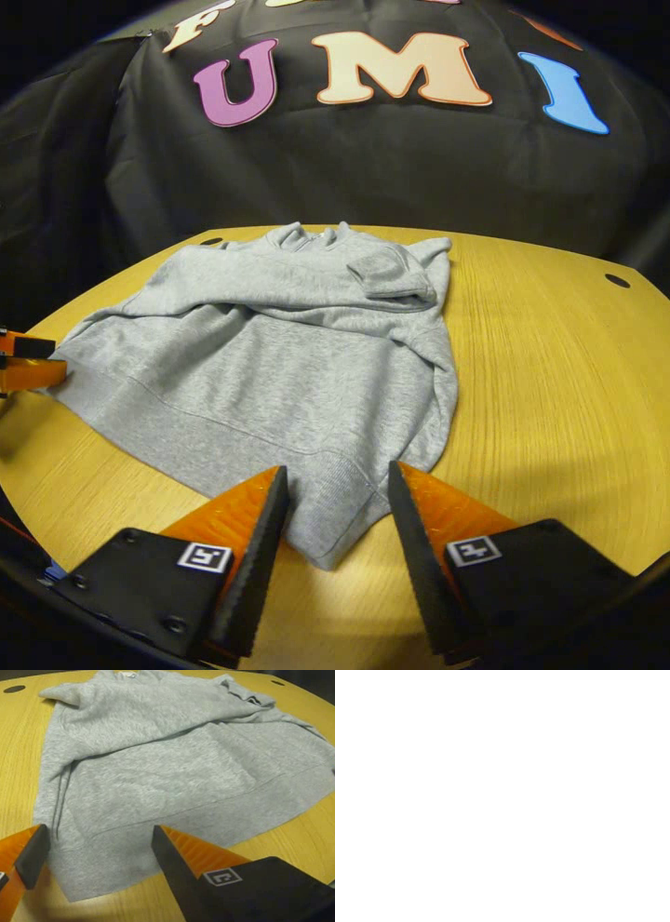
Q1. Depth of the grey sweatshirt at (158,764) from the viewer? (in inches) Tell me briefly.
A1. Close to 9.2 inches.

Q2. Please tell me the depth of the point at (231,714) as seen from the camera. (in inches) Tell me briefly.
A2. Approximately 12.6 inches.

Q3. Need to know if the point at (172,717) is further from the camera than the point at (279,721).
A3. No.

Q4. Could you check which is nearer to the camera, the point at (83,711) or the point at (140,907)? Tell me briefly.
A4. The point at (140,907), I think.

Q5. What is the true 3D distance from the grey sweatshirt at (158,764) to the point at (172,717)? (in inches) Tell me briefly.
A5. I'd say 3.7 inches.

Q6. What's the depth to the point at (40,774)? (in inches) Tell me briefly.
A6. 7.5 inches or so.

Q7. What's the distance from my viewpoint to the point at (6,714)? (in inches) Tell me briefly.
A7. It's about 10.9 inches away.

